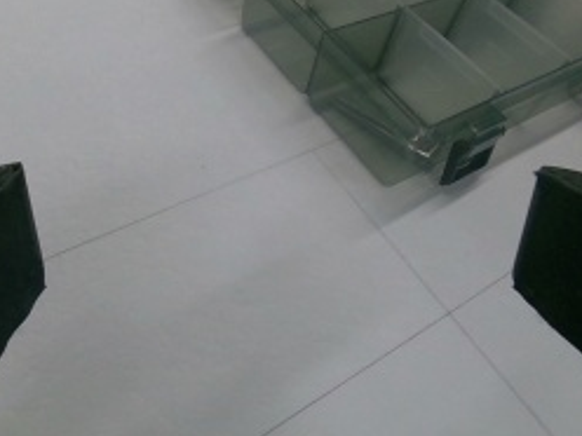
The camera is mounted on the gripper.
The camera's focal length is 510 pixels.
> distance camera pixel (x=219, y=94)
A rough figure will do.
25 cm
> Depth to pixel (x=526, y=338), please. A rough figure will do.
21 cm
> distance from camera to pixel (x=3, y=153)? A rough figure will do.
20 cm
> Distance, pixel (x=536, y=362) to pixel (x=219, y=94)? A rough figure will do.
18 cm
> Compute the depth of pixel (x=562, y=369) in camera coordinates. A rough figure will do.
20 cm
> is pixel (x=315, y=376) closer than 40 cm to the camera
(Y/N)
Y
